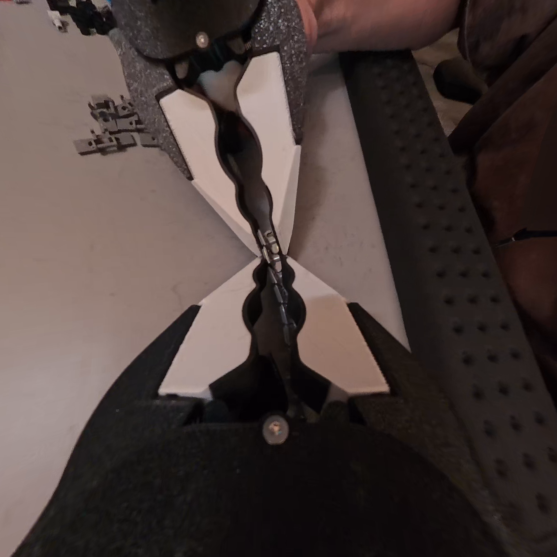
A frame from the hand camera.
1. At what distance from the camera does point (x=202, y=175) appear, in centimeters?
roughly 13.3 cm
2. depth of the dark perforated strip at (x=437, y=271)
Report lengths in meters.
roughly 0.188 m
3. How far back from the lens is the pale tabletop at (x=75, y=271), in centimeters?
roughly 14.3 cm
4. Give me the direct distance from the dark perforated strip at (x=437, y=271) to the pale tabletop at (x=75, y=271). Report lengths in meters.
roughly 0.256 m
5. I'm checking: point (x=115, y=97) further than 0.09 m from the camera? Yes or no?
yes
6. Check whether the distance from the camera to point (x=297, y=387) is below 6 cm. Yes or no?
no
